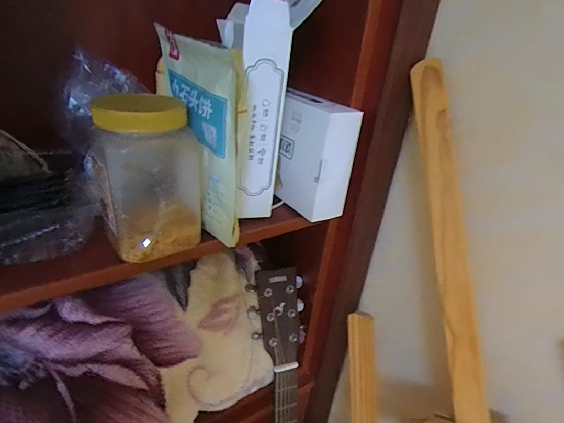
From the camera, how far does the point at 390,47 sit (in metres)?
0.432

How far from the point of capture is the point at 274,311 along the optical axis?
0.612m

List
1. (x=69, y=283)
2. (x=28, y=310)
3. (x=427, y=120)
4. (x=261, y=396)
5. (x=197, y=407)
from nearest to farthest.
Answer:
(x=69, y=283) → (x=427, y=120) → (x=28, y=310) → (x=197, y=407) → (x=261, y=396)

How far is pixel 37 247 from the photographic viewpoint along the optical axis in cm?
39.4

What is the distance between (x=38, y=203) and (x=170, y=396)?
34.2 cm

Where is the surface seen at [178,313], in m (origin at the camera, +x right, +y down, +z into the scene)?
(-0.156, 0.152, 0.537)

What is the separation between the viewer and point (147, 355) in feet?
1.789

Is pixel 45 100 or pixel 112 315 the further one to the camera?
pixel 112 315

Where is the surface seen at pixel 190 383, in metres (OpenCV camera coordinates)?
(-0.142, 0.267, 0.556)

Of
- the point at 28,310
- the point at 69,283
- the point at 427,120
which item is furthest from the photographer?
the point at 28,310

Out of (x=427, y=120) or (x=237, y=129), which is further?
(x=427, y=120)

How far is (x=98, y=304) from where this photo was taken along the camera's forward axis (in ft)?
1.698

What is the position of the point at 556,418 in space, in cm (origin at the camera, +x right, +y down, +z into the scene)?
(32.0, 24.0, 41.6)

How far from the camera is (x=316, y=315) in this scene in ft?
2.143

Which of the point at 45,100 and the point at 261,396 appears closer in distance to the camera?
the point at 45,100

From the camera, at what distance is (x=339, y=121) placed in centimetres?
44.4

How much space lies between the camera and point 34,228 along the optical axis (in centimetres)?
39.4

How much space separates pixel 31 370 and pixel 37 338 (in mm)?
46

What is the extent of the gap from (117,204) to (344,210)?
0.307m

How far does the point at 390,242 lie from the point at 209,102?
1.189 ft

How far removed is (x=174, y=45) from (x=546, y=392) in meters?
0.594

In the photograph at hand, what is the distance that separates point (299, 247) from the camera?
2.532ft

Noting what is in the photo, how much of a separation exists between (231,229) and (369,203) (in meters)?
0.223
